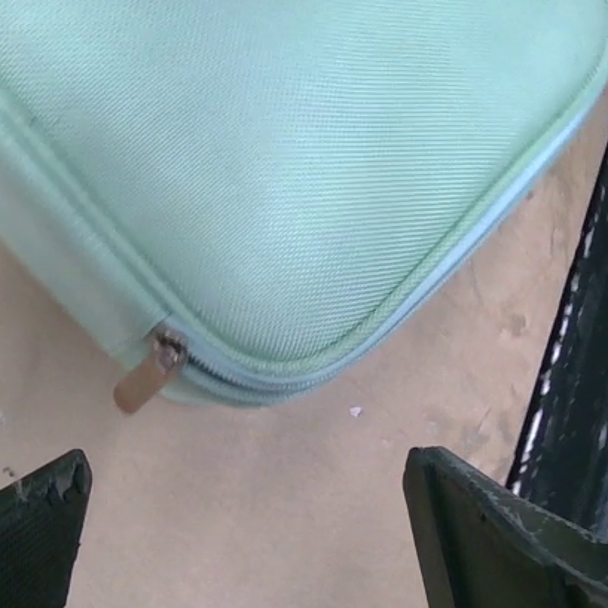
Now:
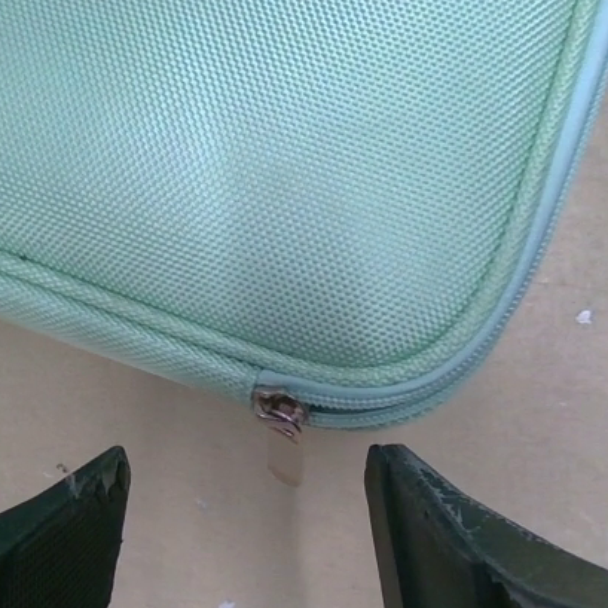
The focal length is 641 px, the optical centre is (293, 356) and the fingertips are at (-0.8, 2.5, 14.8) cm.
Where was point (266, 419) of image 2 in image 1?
[154, 351]
